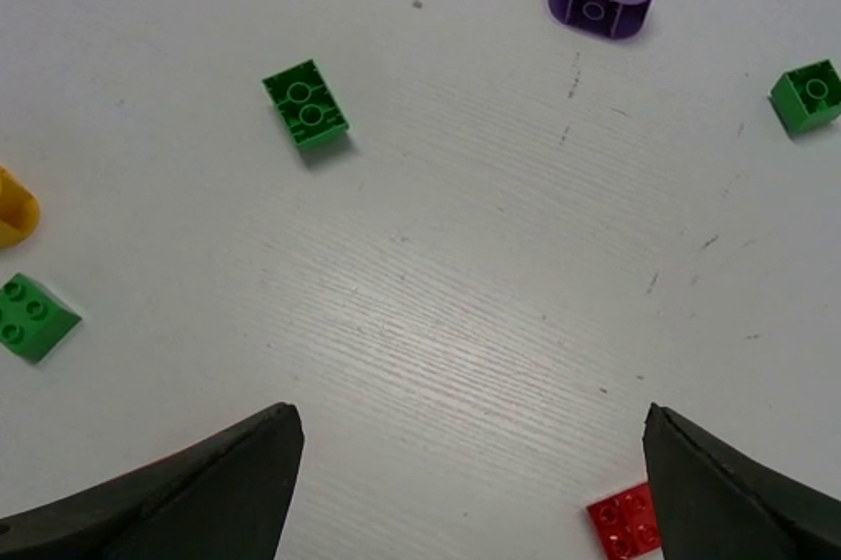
[request] Lateral alignment with the small green square plastic brick at [23, 317]: which direction should the gripper move?
[reply] left
[request] Will the fingertips go beyond the small green square plastic brick at [23, 317] if the gripper is pushed forward 70 mm? (Y/N)
[reply] N
